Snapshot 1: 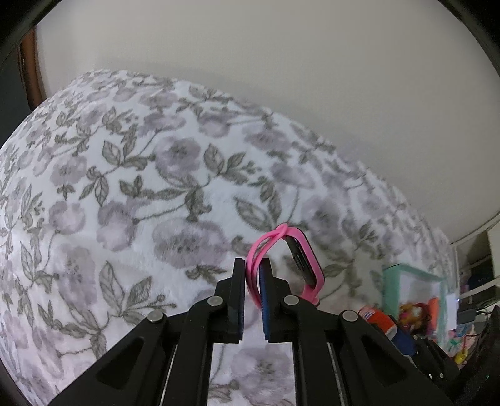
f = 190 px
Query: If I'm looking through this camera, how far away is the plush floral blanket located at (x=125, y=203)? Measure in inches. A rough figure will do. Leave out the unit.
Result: 7
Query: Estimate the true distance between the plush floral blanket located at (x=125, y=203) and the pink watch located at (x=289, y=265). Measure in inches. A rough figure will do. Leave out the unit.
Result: 8
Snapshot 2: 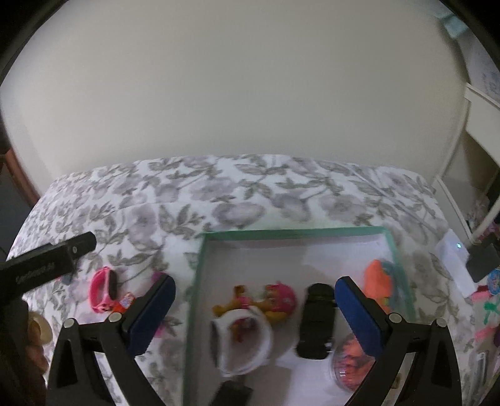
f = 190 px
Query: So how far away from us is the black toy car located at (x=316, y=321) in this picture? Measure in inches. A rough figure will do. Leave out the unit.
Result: 6
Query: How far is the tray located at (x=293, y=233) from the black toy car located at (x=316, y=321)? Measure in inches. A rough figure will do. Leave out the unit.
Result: 4
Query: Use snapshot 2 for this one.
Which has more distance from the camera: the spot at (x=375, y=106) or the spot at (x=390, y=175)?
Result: spot at (x=390, y=175)
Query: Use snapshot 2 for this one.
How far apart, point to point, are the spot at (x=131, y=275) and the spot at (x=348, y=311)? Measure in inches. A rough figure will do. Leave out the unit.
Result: 10
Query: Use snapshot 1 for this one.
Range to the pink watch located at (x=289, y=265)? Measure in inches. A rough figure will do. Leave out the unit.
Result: 8
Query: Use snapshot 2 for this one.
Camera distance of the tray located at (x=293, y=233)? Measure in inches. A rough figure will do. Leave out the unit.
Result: 8
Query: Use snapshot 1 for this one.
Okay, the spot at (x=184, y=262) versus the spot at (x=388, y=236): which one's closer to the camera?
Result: spot at (x=184, y=262)
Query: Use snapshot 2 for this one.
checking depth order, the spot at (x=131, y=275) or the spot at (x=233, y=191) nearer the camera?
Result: spot at (x=131, y=275)
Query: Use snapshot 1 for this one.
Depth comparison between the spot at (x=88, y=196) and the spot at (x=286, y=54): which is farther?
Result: spot at (x=286, y=54)
